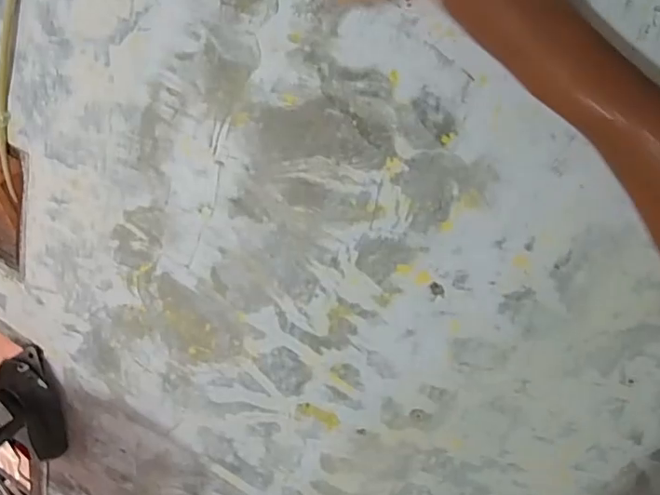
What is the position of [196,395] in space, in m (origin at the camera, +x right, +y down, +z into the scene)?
(-0.154, 0.180, 0.661)

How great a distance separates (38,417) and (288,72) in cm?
65.0

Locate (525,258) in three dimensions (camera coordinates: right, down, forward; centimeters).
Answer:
(16.1, 1.1, 45.1)

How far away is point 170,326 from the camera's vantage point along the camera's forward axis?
2.008 feet

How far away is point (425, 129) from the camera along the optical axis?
0.423m

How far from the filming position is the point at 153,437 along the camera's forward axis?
740 mm

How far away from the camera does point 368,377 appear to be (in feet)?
1.846

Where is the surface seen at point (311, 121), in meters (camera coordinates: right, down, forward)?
(-0.013, -0.099, 0.446)

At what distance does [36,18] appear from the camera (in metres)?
0.463

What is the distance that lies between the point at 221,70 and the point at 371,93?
0.126 meters

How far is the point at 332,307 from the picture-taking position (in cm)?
53.0

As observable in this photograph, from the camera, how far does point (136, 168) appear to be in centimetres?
51.8

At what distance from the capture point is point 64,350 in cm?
70.5

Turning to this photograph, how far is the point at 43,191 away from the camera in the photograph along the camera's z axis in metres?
0.573
